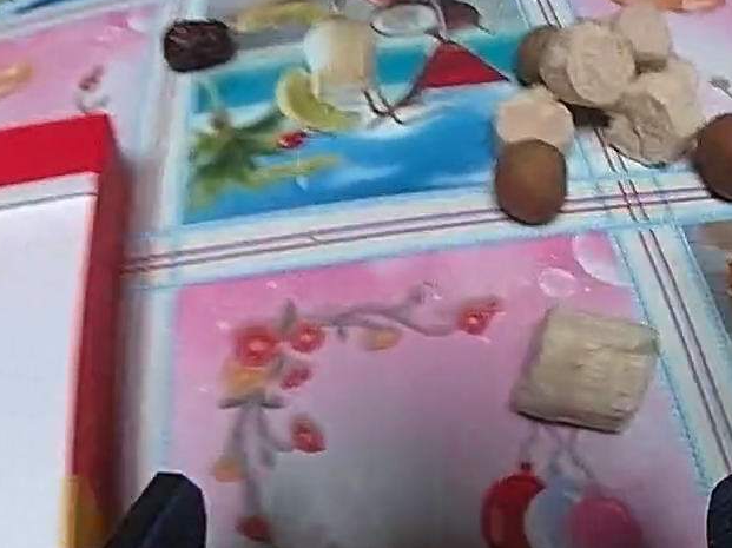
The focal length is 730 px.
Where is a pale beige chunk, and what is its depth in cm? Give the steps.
Pixel: (588, 369)
Endpoints: (528, 357), (649, 383)
Size in pixels = √((649 - 528)² + (383 - 357)²) = 124 px
True size ≈ 2.7 cm
Distance = focal length · true size / size in pixels = 730 · 2.7 / 124 = 15.9 cm
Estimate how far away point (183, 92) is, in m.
0.238
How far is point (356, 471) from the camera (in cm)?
16.1
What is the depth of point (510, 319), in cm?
18.6
